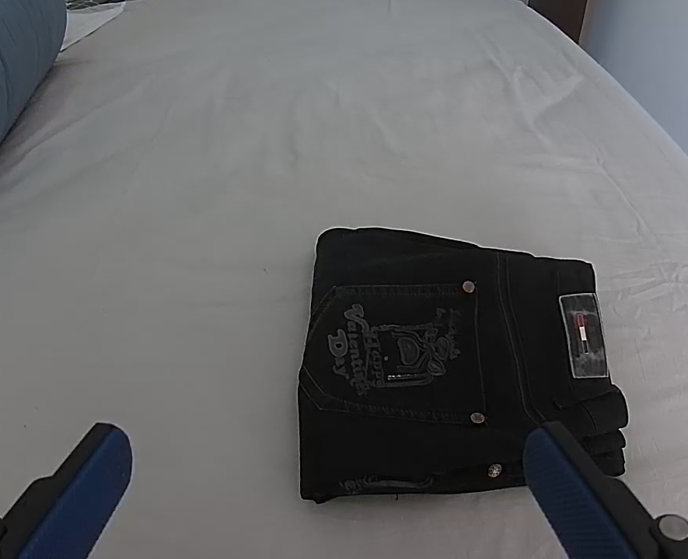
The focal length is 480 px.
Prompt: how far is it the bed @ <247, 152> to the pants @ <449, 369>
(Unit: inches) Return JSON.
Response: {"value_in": 15.5}

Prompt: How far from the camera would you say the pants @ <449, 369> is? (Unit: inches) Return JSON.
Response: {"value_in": 13.8}

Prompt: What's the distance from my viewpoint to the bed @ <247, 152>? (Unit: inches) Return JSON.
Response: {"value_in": 23.4}

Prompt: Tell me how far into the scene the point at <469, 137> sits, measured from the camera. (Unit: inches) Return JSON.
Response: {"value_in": 24.6}

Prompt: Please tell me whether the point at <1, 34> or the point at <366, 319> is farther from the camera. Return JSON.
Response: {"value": "point at <1, 34>"}

